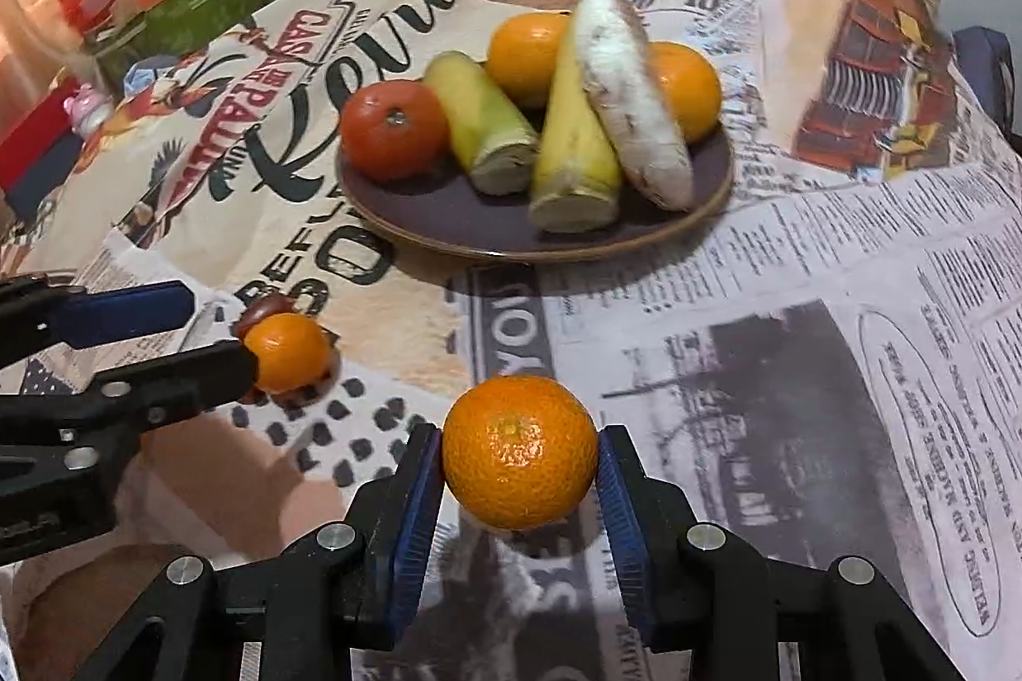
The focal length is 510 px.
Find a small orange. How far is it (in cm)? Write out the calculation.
Position in the image: (518, 439)
Opposite edges: (442, 452), (596, 452)
Size in pixels = 596 - 442 = 154 px
Actual size ≈ 3.4 cm
Depth = focal length * actual size / size in pixels = 510 * 3.4 / 154 = 11.3 cm
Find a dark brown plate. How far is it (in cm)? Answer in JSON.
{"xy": [436, 211], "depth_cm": 21.6}
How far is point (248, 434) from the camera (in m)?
0.175
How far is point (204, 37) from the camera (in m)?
1.105
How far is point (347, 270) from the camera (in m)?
0.218
